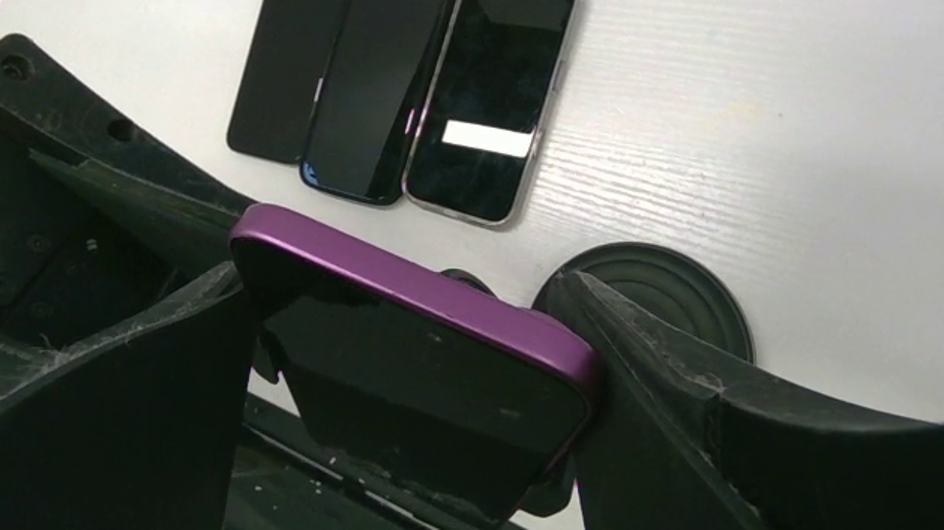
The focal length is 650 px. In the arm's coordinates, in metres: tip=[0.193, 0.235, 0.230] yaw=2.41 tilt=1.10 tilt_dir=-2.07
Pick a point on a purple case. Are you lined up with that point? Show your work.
Purple case: pixel (521, 332)
Going straight down, the gripper lands at: (406, 282)
Gap right in the picture ≈ 0.036 m
Gap up in the picture ≈ -0.011 m
Picture right, in the arm's axes = (cos(yaw), sin(yaw)) = (cos(2.41), sin(2.41)) = (-0.744, 0.668)
Picture up, in the arm's axes = (-sin(yaw), cos(yaw)) = (-0.668, -0.744)
Move = gap right × picture right + gap up × picture up = 0.036 × (-0.744, 0.668) + (-0.011) × (-0.668, -0.744) = (-0.019, 0.032) m
New position = tip + move = (0.193, 0.235) + (-0.019, 0.032) = (0.174, 0.267) m
Distance to move = √((-0.019)² + 0.032²) = 0.037 m
Lined up (within 0.02 m)? 0.037 ≥ 0.02, so no
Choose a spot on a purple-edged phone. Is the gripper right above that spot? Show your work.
Purple-edged phone: pixel (446, 385)
Going straight down, the gripper lands at: (406, 282)
Gap right in the picture ≈ 0.019 m
Gap up in the picture ≈ -0.021 m
Picture right, in the arm's axes = (cos(yaw), sin(yaw)) = (cos(2.41), sin(2.41)) = (-0.744, 0.668)
Picture up, in the arm's axes = (-sin(yaw), cos(yaw)) = (-0.668, -0.744)
Move = gap right × picture right + gap up × picture up = 0.019 × (-0.744, 0.668) + (-0.021) × (-0.668, -0.744) = (0.000, 0.028) m
New position = tip + move = (0.193, 0.235) + (0.000, 0.028) = (0.193, 0.263) m
Distance to move = √(0.000² + 0.028²) = 0.028 m
Lined up (within 0.02 m)? 0.028 ≥ 0.02, so no
